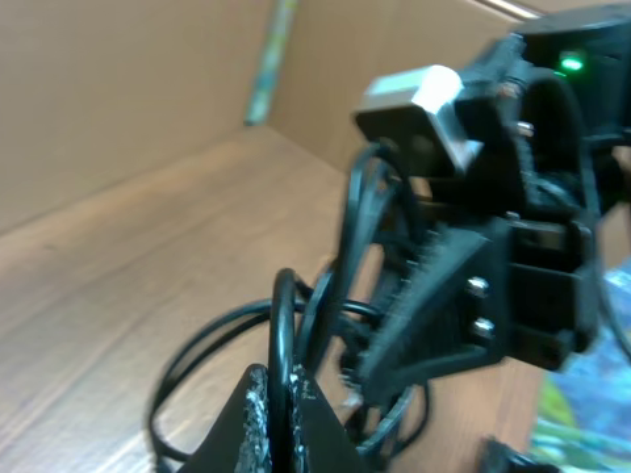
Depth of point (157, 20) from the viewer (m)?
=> Along the camera's viewing axis, point (157, 20) is 0.649m out.
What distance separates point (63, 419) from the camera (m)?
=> Looking through the camera, point (63, 419) is about 0.470m away.
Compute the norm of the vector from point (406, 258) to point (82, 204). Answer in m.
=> Between point (406, 258) and point (82, 204), the distance is 0.689m.
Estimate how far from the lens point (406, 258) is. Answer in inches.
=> Measured from the camera, point (406, 258) is 7.4in away.
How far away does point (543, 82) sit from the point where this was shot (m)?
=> Point (543, 82) sits 0.196m from the camera.
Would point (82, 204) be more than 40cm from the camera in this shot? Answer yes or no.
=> Yes.
